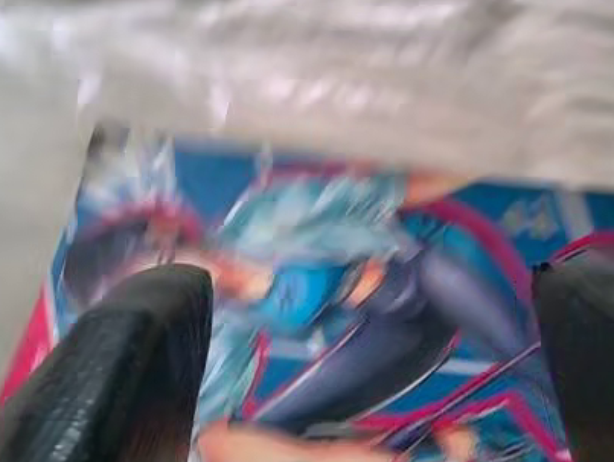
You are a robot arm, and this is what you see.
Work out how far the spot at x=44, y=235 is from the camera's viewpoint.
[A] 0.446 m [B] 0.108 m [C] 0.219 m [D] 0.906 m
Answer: C
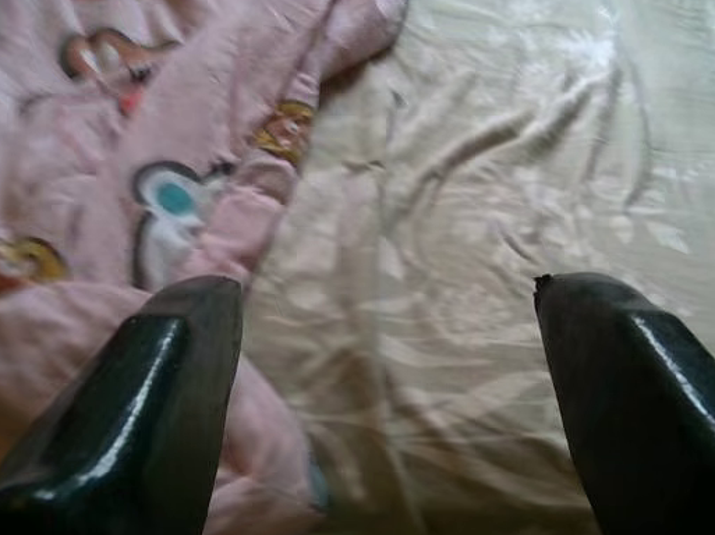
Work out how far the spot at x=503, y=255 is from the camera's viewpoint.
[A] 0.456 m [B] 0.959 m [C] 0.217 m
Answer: A
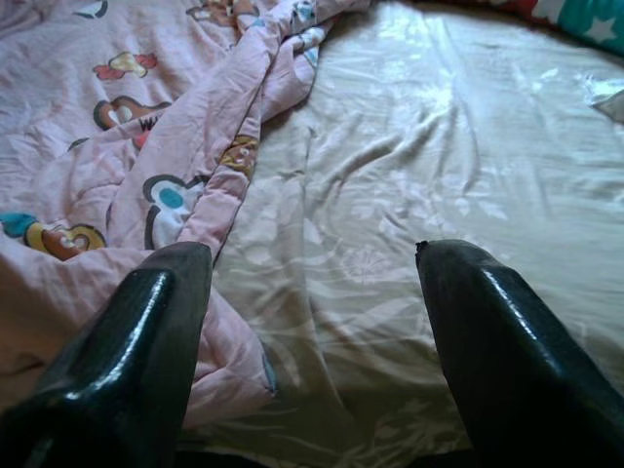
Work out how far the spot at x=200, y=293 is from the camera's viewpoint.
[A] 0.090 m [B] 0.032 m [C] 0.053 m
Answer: A
